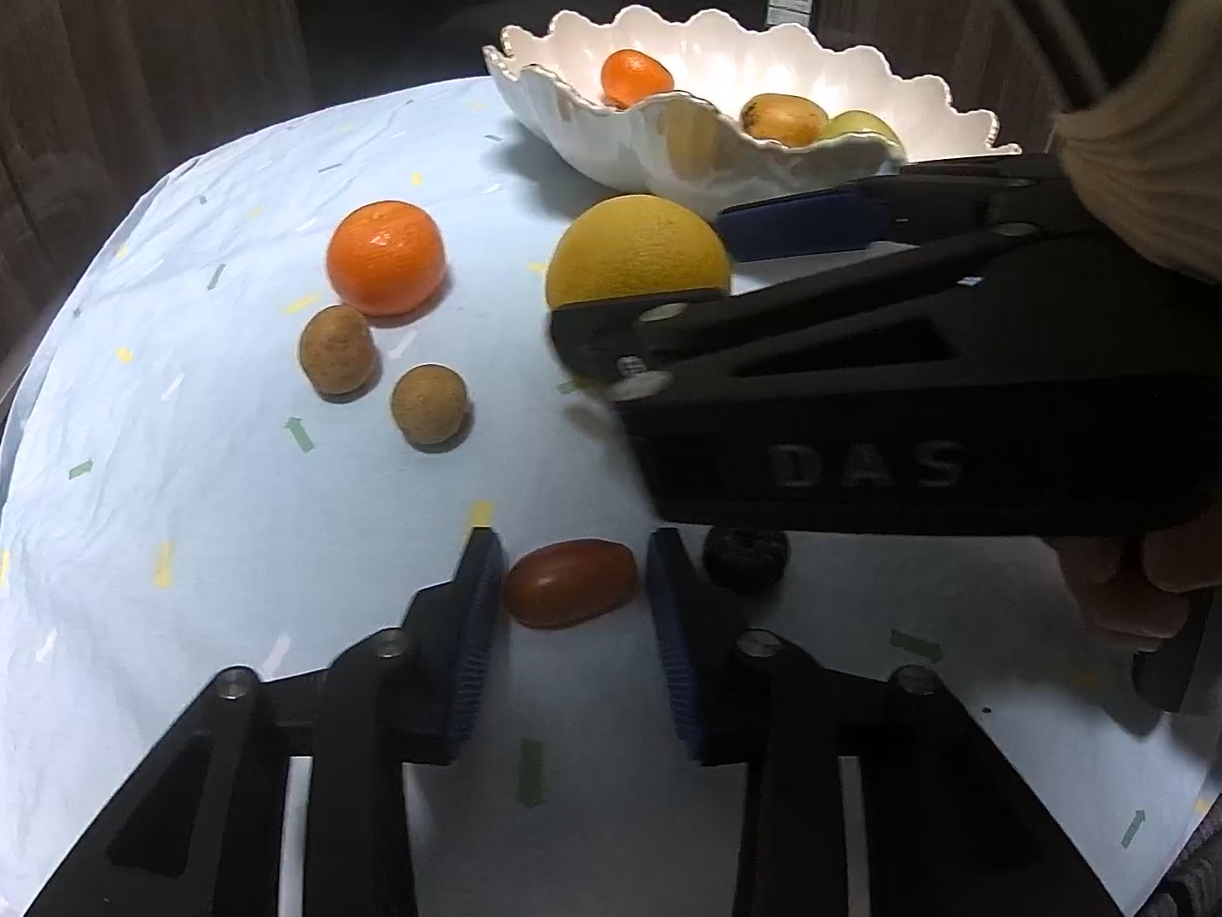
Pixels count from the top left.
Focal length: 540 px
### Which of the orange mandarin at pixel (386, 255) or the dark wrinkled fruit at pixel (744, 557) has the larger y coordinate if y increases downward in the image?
the dark wrinkled fruit

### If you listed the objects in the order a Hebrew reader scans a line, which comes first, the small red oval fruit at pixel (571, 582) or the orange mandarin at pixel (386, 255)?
the small red oval fruit

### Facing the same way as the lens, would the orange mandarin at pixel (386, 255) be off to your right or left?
left

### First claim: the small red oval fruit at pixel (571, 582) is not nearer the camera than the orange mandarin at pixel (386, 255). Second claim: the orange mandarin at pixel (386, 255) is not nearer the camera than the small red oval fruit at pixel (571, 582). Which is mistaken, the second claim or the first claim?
the first claim

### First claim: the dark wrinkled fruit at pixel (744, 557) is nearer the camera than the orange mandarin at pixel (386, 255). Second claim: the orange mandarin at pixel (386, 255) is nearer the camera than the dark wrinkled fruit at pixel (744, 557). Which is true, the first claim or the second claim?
the first claim

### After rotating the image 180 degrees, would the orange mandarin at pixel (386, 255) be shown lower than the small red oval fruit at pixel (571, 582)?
yes

